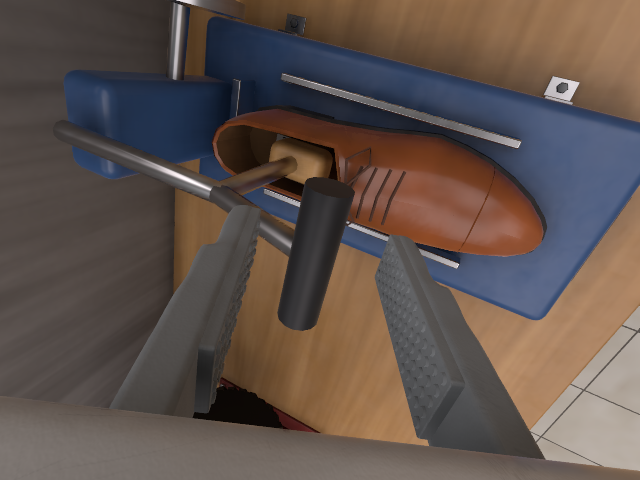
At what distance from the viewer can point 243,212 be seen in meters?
0.122

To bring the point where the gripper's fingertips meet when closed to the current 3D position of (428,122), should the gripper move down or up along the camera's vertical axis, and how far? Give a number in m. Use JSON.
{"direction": "up", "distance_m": 0.102}

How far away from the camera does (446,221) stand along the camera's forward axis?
0.964 ft

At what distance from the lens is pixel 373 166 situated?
27.2 cm

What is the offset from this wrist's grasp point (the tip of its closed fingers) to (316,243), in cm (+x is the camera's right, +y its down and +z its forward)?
(-0.2, 0.4, 1.3)

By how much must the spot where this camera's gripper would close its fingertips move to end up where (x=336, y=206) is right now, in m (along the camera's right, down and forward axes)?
(0.007, -0.012, 0.004)

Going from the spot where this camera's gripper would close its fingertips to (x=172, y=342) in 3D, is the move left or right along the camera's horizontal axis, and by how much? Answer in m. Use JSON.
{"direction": "left", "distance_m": 0.029}

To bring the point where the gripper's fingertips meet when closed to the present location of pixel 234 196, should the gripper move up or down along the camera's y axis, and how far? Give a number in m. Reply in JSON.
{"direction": "up", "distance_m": 0.024}

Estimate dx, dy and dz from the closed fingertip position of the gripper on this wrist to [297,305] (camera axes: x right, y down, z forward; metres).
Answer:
(-0.012, 0.037, 0.032)

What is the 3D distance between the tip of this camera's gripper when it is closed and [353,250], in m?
0.324

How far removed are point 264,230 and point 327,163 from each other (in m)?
0.138

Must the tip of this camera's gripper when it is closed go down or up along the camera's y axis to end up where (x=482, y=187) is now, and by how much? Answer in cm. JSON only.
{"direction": "up", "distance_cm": 4.0}

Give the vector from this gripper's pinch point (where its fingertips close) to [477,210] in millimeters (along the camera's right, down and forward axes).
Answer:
(132, -22, 139)

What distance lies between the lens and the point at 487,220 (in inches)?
11.29

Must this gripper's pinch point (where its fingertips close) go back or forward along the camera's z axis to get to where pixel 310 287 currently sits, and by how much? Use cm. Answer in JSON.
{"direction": "forward", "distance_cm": 2.6}

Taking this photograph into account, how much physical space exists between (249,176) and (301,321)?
0.112 m

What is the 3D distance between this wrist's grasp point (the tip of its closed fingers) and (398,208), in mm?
158

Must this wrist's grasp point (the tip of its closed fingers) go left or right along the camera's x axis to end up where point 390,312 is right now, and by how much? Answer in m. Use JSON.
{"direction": "right", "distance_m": 0.024}

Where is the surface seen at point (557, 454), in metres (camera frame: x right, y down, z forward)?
(0.960, 0.867, 1.376)
